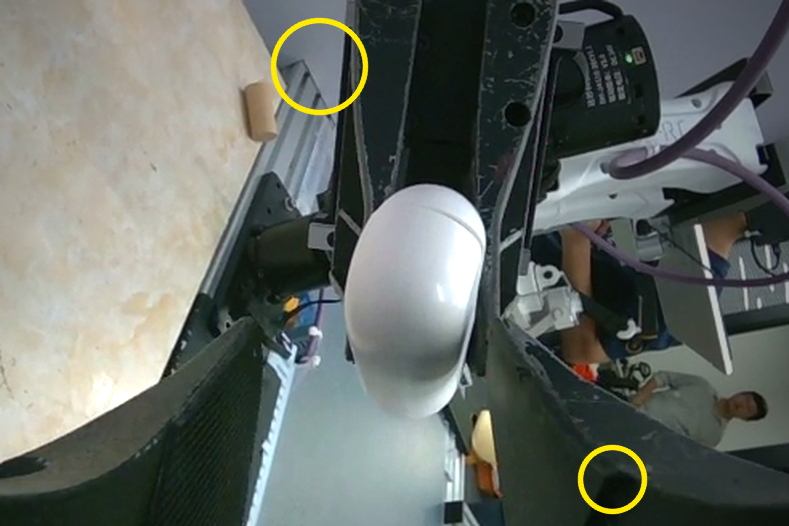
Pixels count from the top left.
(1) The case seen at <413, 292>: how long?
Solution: Estimated 48 mm.
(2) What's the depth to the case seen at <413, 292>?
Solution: 127 mm.
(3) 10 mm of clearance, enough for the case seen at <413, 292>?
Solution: no
